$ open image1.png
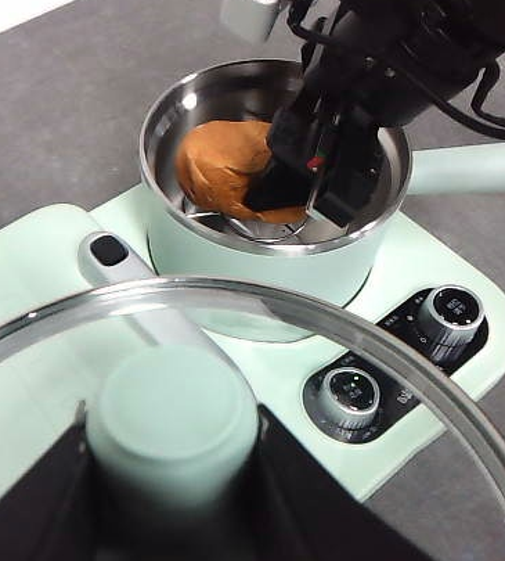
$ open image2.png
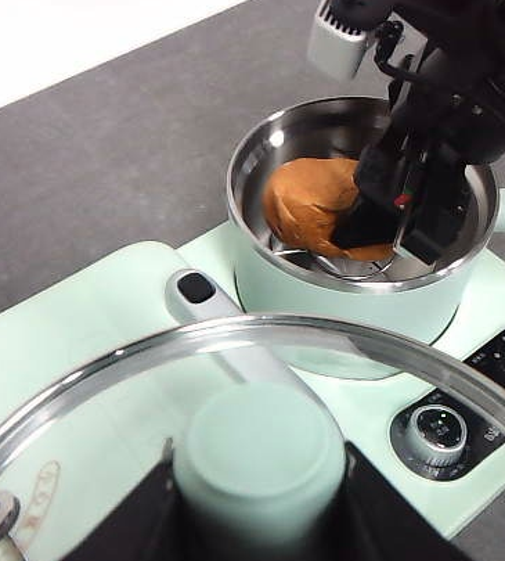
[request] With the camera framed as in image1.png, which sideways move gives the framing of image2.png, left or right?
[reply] Left.
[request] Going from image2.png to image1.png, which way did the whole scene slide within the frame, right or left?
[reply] Left.
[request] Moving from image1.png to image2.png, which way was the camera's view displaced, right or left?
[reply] Left.
